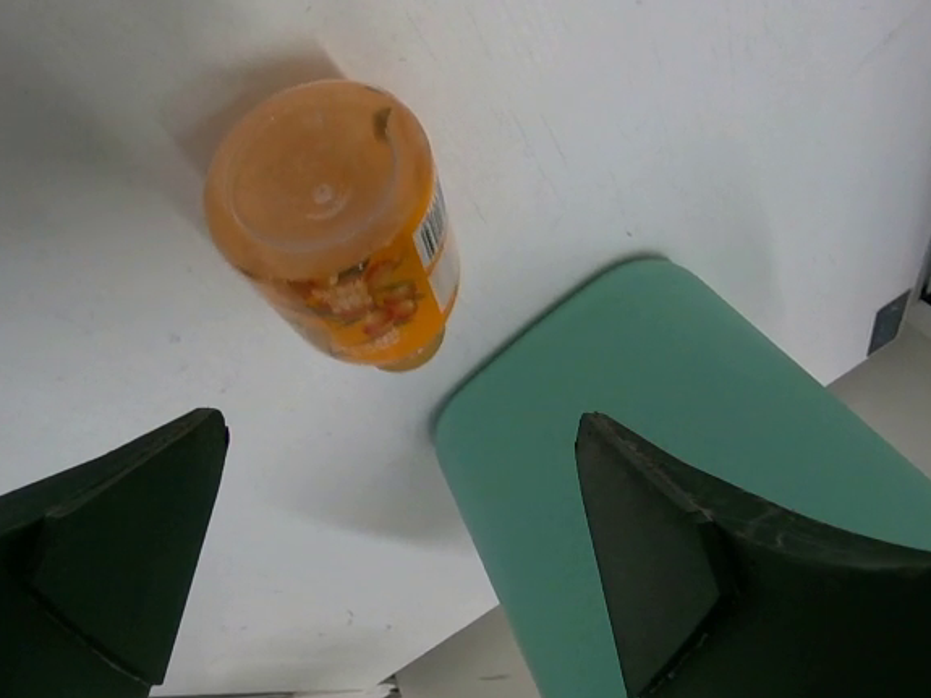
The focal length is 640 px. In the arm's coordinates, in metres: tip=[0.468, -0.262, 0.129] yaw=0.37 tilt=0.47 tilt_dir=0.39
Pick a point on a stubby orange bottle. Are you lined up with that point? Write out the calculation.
Stubby orange bottle: at (326, 209)
Spot straight below the gripper: (334, 313)
Gap right in the image ≈ 0.006 m
Gap up in the image ≈ 0.022 m
Image right, in the arm's axes = (cos(yaw), sin(yaw)) = (cos(0.37), sin(0.37)) = (0.932, 0.362)
Image up, in the arm's axes = (-sin(yaw), cos(yaw)) = (-0.362, 0.932)
Move = gap right × image right + gap up × image up = 0.006 × (0.932, 0.362) + 0.022 × (-0.362, 0.932) = (-0.002, 0.023) m
Target = tip + move = (0.468, -0.262) + (-0.002, 0.023) = (0.466, -0.239) m
Length of the move = √((-0.002)² + 0.023²) = 0.023 m
Lined up (within 0.02 m)? 0.023 ≥ 0.02, so no
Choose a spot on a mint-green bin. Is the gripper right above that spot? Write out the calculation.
Mint-green bin: at (646, 347)
Spot straight below the gripper: (334, 313)
Gap right in the image ≈ 0.151 m
Gap up in the image ≈ -0.107 m
Image right, in the arm's axes = (cos(yaw), sin(yaw)) = (cos(0.37), sin(0.37)) = (0.932, 0.362)
Image up, in the arm's axes = (-sin(yaw), cos(yaw)) = (-0.362, 0.932)
Move = gap right × image right + gap up × image up = 0.151 × (0.932, 0.362) + (-0.107) × (-0.362, 0.932) = (0.179, -0.045) m
Target = tip + move = (0.468, -0.262) + (0.179, -0.045) = (0.647, -0.307) m
Length of the move = √(0.179² + (-0.045)²) = 0.185 m
Lined up (within 0.02 m)? 0.185 ≥ 0.02, so no
